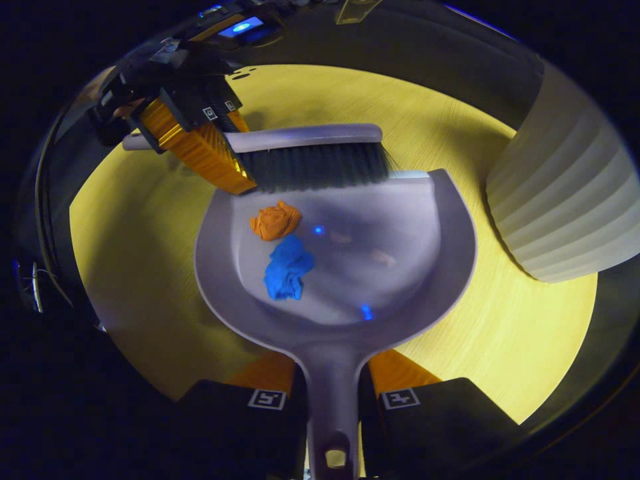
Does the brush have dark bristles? Yes, the brush's bristles are dark.
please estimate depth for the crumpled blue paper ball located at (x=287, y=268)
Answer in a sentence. The crumpled blue paper ball located at (x=287, y=268) sits about 16 centimeters away.
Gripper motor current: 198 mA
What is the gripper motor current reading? The gripper motor current is 198 mA.
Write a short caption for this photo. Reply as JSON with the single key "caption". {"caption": "Robot grippers at work with cleaning tools on a table"}
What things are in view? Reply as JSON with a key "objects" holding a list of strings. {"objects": ["dustpan", "hand brush", "crumpled orange scrap", "crumpled blue scrap", "ribbed white object", "table", "robot grippers"]}
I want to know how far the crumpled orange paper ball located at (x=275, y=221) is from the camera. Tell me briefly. 17 centimeters or so.
